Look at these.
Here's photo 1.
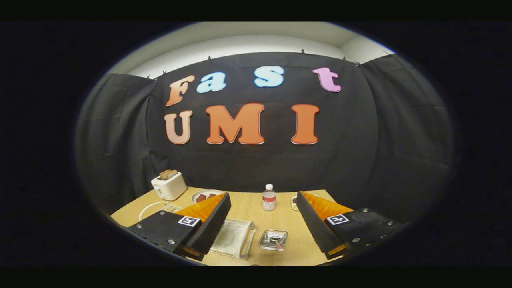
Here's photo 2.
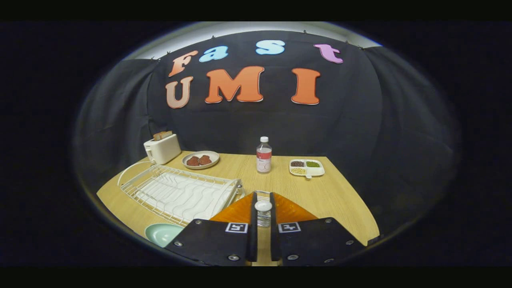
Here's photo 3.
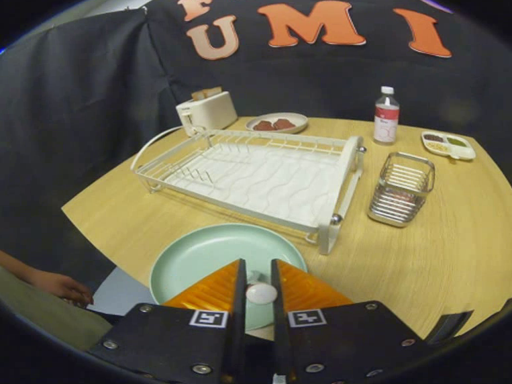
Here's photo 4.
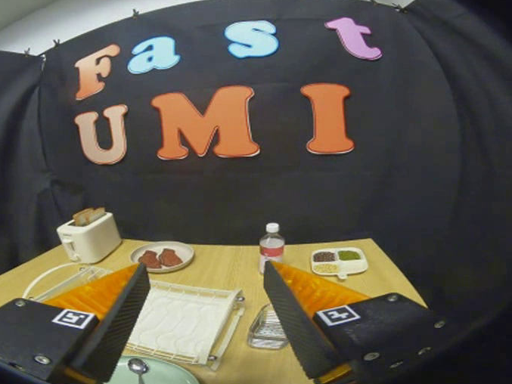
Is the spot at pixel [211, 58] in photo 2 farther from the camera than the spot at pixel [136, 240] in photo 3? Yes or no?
Yes.
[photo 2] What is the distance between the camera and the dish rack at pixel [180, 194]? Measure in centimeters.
37.4 cm.
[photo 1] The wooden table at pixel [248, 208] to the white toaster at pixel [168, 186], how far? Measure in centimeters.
45.1 cm.
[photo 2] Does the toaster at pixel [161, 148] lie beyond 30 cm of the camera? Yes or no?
Yes.
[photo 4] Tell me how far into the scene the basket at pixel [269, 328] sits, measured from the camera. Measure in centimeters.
39.8 cm.
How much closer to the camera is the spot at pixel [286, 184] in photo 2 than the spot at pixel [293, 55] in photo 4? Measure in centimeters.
22.4 cm.
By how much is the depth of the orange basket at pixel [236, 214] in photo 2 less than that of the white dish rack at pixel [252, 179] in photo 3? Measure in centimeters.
36.1 cm.
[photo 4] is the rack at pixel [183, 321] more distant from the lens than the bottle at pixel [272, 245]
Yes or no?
No.
